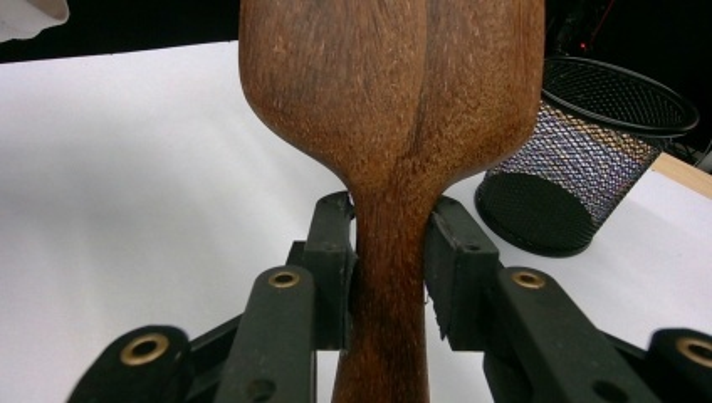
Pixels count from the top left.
range to the spot at pixel column 71, row 202	227 millimeters
estimated depth of the spot at pixel column 331, row 298	75 millimeters
the spot at pixel column 49, row 136 camera distance	272 millimeters
closer to viewer the spot at pixel column 115, row 370 vs the spot at pixel column 549, row 116	the spot at pixel column 115, row 370
the spot at pixel column 434, row 46 depth estimate	84 millimeters
the spot at pixel column 338, row 252 depth from viewpoint	75 millimeters
